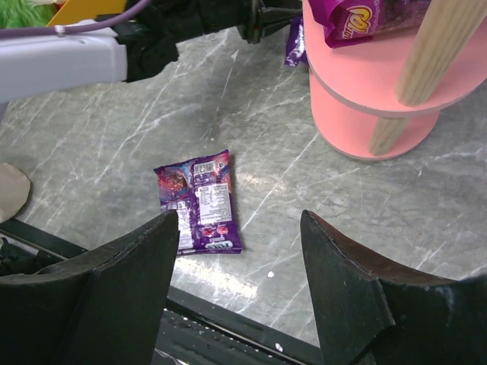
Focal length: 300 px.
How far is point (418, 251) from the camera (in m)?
0.409
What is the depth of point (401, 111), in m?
0.262
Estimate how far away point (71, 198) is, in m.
0.575
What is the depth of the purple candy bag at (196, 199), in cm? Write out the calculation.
Physical size ≈ 15.0 cm
Opposite edges: (191, 160), (204, 253)
Size in pixels = √((204 - 191)² + (253 - 160)²) = 94 px
Depth = focal length × physical size / size in pixels = 300 × 15.0 / 94 = 47.9 cm
